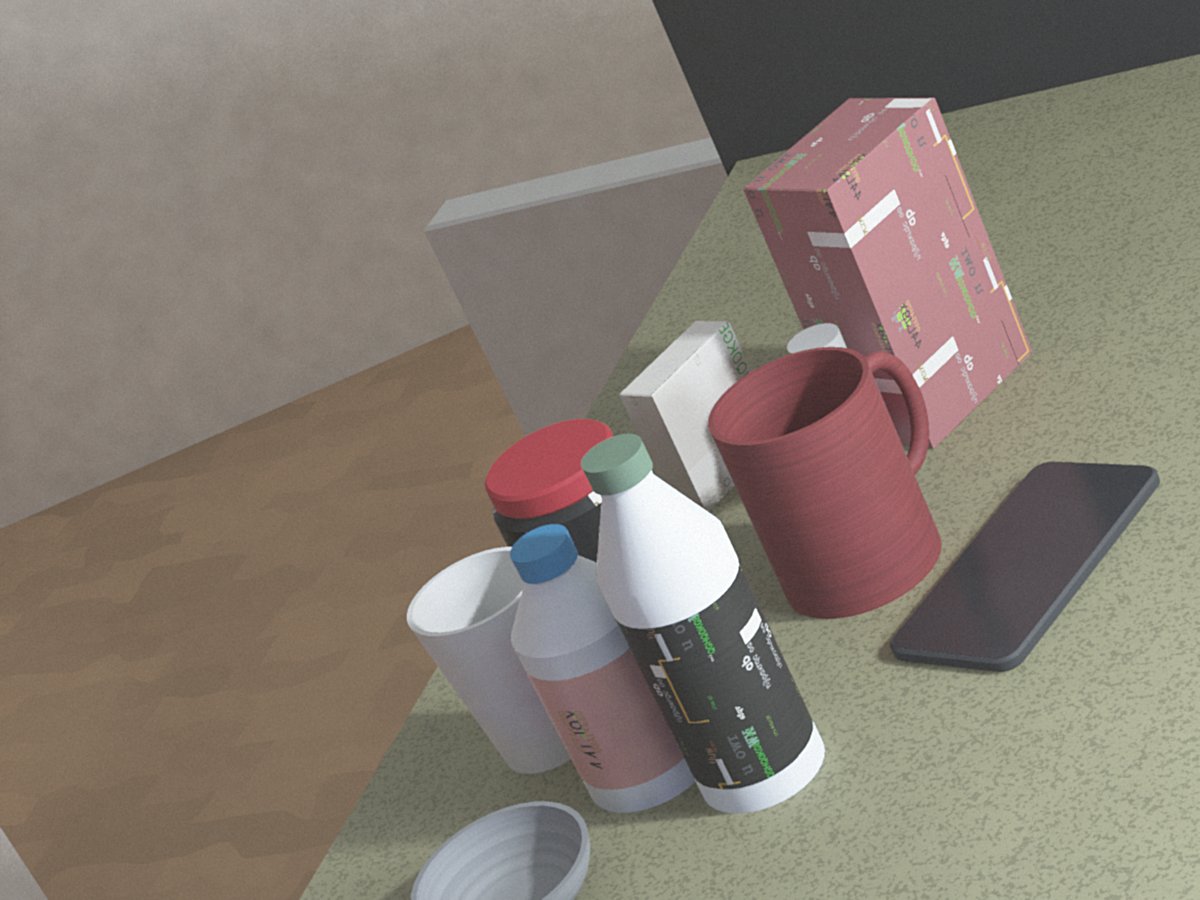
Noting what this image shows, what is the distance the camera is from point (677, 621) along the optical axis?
119.1 cm

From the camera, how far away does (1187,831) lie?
1106 mm

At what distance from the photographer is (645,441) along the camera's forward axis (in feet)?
4.905

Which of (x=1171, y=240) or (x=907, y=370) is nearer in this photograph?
(x=907, y=370)

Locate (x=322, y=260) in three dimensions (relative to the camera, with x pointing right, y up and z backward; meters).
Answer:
(-0.419, 0.286, -3.950)

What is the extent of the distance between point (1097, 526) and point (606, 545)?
0.274m

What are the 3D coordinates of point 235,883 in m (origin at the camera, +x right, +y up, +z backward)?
(-0.411, -0.489, -2.947)

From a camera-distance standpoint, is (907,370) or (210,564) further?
(210,564)

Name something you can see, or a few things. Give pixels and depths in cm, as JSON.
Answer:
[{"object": "cup", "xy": [487, 656], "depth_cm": 130.1}]

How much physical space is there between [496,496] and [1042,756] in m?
0.348

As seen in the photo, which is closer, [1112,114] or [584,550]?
[584,550]

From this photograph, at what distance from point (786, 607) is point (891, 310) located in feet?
0.576

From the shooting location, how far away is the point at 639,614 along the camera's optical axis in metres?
1.194

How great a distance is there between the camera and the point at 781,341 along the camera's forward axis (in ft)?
5.411

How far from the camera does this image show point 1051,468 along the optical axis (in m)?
1.377

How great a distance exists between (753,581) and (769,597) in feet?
0.075

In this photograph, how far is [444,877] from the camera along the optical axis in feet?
4.155

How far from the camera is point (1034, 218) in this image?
1.651 metres
